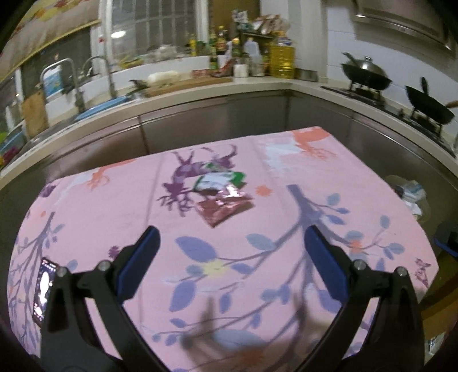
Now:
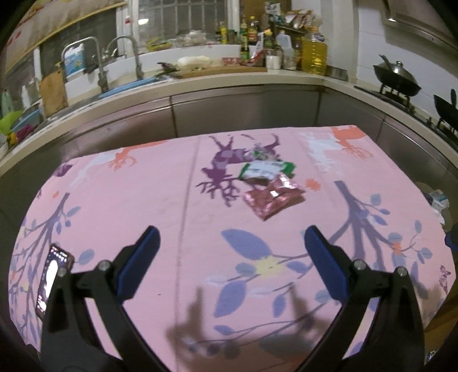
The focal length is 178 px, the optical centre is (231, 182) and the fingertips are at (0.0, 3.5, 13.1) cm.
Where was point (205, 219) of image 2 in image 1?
[163, 229]
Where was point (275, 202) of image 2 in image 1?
[221, 210]
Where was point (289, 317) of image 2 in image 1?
[235, 313]
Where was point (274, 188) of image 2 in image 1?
[221, 197]
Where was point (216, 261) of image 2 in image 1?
[171, 264]
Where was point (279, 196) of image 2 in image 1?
[225, 205]
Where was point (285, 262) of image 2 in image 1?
[230, 264]
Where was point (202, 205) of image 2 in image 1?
[161, 217]
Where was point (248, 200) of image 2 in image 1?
[199, 210]
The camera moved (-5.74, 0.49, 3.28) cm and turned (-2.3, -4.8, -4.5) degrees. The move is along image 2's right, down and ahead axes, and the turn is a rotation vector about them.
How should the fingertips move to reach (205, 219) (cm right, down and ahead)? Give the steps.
Same point in image 1: (163, 229)
Lens distortion: too large to triangulate
Depth by eye ≈ 24.8 cm
Right of the camera ≈ -3.6 cm
Down from the camera ≈ 5.4 cm
From the fingertips = (right, down, depth) - fingertips = (-3.6, 5.4, 24.8) - (0.0, 3.5, 13.1) = (-3.6, 1.9, 11.7) cm
Would the fingertips close on that exact spot? no
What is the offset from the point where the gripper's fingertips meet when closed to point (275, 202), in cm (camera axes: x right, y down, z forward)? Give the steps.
Same point in image 1: (221, 210)
Lens distortion: small
Corrected for the turn = (221, 210) rotated by (2.3, 4.8, 4.5) degrees = (234, 202)
Parallax in x = 234 - 275 = -41 px
Pixels from centre = 234 - 231 = 3 px
Depth = (focal length · move right - pixels from centre · move ahead) / parallax = (178 · (-5.74) - 3 · 3.28) / (-41) = (-1021.72 - 9.84) / (-41) = -1031.56 / (-41) = 25.2 cm
Right of the camera = (x - centre x) · depth / focal length = (275 - 231) · 25.2 / 178 = 6.2 cm
Down from the camera = (y - centre y) · depth / focal length = (202 - 182) · 25.2 / 178 = 2.8 cm
From the fingertips = (right, down, depth) - fingertips = (6.2, 2.8, 25.2) - (0.0, 3.5, 13.1) = (6.2, -0.7, 12.1) cm
Would the fingertips close on that exact spot? no
